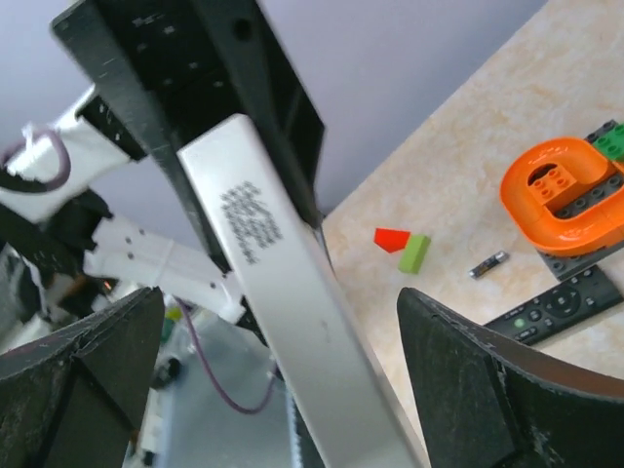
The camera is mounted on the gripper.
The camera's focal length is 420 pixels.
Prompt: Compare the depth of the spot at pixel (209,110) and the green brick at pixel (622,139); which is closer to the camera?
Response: The spot at pixel (209,110)

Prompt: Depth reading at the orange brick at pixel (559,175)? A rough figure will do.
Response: 42 cm

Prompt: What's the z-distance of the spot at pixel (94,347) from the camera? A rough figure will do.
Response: 9 cm

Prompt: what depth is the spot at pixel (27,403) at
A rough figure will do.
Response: 7 cm

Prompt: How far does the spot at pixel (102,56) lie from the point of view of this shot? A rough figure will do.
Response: 16 cm

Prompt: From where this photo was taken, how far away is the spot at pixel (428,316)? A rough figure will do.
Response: 12 cm

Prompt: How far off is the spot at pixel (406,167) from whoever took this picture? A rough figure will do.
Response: 68 cm

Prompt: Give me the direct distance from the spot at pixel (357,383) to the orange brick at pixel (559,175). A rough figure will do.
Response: 38 cm

